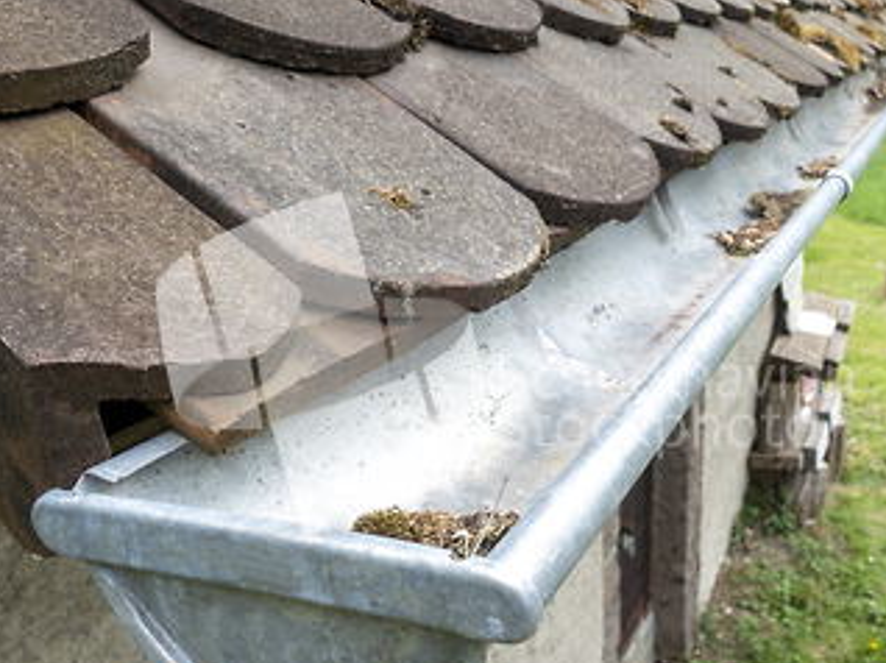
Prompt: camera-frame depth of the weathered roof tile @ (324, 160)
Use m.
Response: About 0.395 meters.

